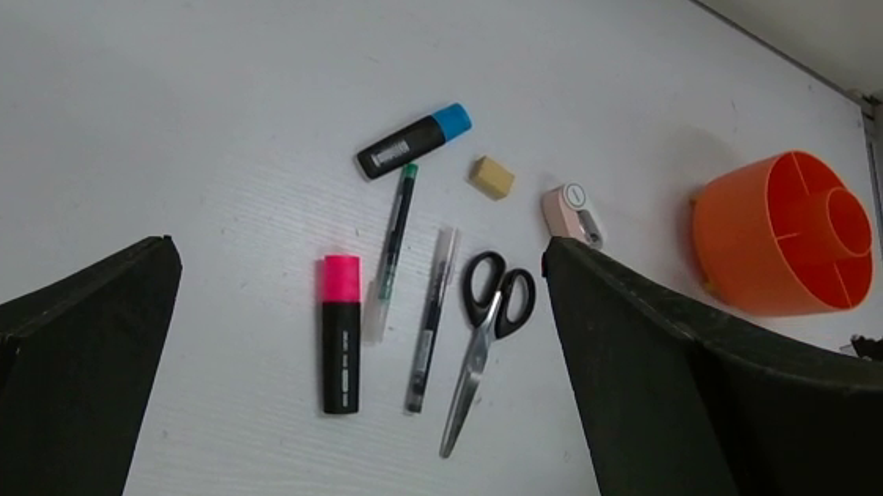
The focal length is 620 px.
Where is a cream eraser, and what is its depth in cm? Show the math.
Location: (491, 177)
Edges: (473, 166), (509, 190)
Apparent span = √((509 − 473)² + (190 − 166)²) = 43 px
True span ≈ 3.6 cm
Distance = focal length × true span / apparent span = 620 × 3.6 / 43 = 51.9 cm
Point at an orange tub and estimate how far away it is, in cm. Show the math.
Location: (781, 235)
Edges: (777, 155), (787, 314)
Apparent span = √((787 − 777)² + (314 − 155)²) = 159 px
True span ≈ 14.2 cm
Distance = focal length × true span / apparent span = 620 × 14.2 / 159 = 55.4 cm
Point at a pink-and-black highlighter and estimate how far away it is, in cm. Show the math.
Location: (340, 279)
Edges: (340, 255), (340, 413)
Apparent span = 413 − 255 = 158 px
True span ≈ 10.3 cm
Distance = focal length × true span / apparent span = 620 × 10.3 / 158 = 40.4 cm
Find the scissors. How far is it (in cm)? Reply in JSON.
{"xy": [487, 310], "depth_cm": 47.6}
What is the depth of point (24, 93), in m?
0.383
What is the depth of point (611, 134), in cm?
60.5
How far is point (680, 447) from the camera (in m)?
0.084
